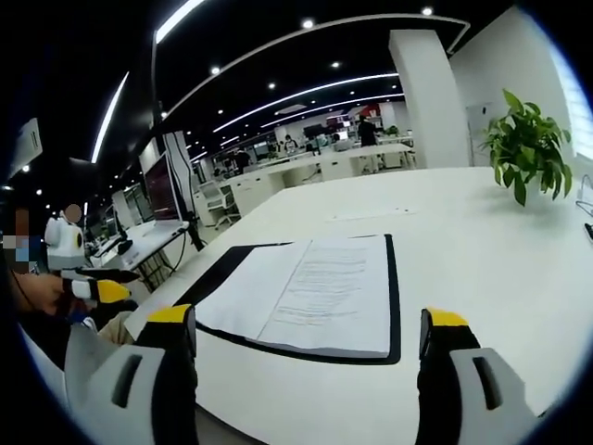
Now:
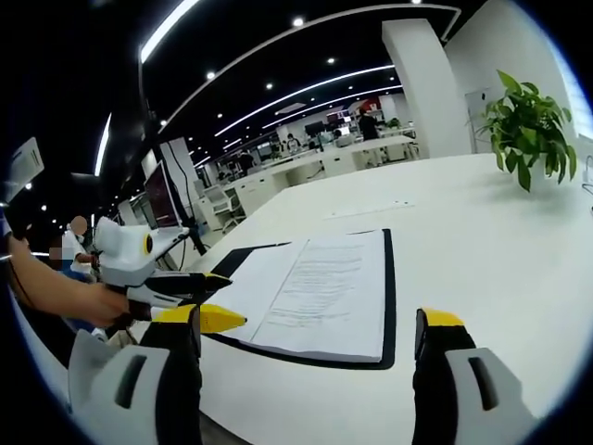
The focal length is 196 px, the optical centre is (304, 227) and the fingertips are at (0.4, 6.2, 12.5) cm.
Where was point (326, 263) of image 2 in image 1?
[331, 264]
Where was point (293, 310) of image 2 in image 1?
[300, 308]
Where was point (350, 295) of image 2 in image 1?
[356, 295]
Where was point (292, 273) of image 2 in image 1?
[296, 273]
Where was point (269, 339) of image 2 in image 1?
[276, 337]
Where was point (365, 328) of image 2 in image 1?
[372, 326]
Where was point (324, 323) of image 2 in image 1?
[333, 321]
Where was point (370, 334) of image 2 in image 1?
[376, 331]
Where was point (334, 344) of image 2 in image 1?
[343, 341]
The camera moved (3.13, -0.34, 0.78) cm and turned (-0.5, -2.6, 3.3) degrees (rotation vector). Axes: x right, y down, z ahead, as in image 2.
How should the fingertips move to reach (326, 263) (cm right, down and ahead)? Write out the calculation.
In image 1: (331, 264)
Lens distortion: small
Corrected for the turn = (331, 264) rotated by (0.5, 2.6, -3.3) degrees = (342, 261)
Parallax in x = 342 - 326 = 16 px
Pixels from centre = 342 - 304 = 38 px
Depth = (focal length · move right - pixels from centre · move ahead) / parallax = (196 · 3.13 - 38 · 0.78) / 16 = (613.48 - 29.64) / 16 = 583.84 / 16 = 36.5 cm
Right of the camera ≈ 4.2 cm
Down from the camera ≈ 6.8 cm
Offset = (right, down, depth) - fingertips = (4.2, 6.8, 36.5) - (0.4, 6.2, 12.5) = (3.8, 0.6, 24.0) cm
Is that point where the fingertips would close? no
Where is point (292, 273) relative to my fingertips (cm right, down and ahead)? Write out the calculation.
In image 1: (296, 273)
Lens distortion: small
Corrected for the turn = (296, 273) rotated by (0.5, 2.6, -3.3) degrees = (308, 271)
Parallax in x = 308 - 292 = 16 px
Pixels from centre = 308 - 304 = 4 px
Depth = (focal length · move right - pixels from centre · move ahead) / parallax = (196 · 3.13 - 4 · 0.78) / 16 = (613.48 - 3.12) / 16 = 610.36 / 16 = 38.1 cm
Right of the camera ≈ -2.3 cm
Down from the camera ≈ 9.2 cm
Offset = (right, down, depth) - fingertips = (-2.3, 9.2, 38.1) - (0.4, 6.2, 12.5) = (-2.7, 3.0, 25.6) cm
Is that point where the fingertips would close? no
